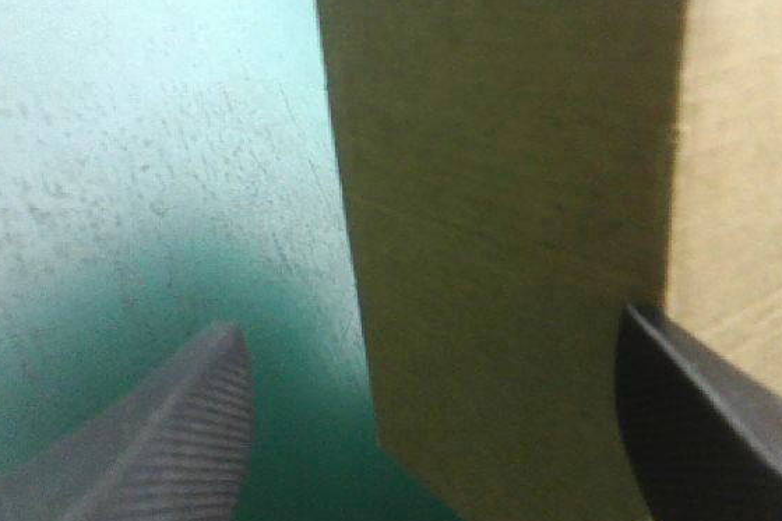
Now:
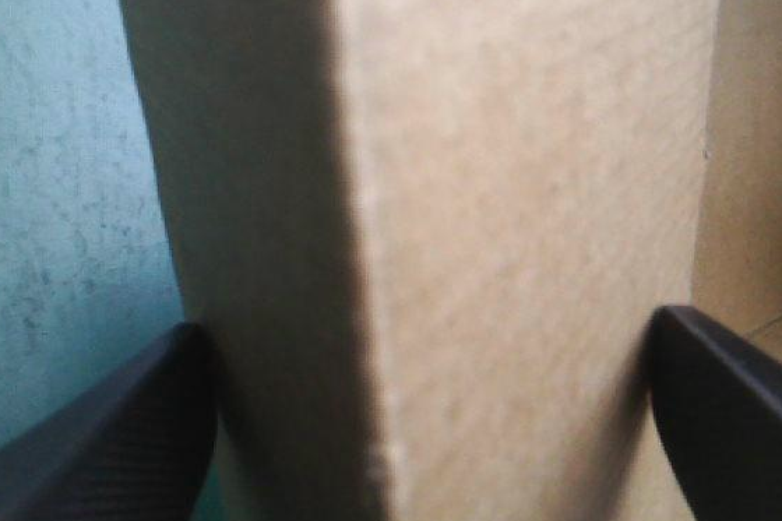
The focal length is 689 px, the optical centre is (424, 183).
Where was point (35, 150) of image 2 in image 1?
out of view
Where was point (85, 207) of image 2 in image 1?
out of view
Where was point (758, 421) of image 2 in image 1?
on the gripper
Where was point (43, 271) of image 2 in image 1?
out of view
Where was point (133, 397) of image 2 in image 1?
on the gripper
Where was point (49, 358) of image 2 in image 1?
out of view
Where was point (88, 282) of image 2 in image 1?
out of view
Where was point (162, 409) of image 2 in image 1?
on the gripper
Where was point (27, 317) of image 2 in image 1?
out of view
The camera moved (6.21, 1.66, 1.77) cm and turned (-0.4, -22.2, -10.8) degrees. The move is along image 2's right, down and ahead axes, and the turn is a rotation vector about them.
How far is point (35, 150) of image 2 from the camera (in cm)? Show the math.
Match in image 1: out of view, so can't triangulate
Depth by eye ≈ 32.1 cm
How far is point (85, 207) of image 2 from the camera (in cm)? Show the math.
Match in image 1: out of view, so can't triangulate
Depth by eye ≈ 32.4 cm
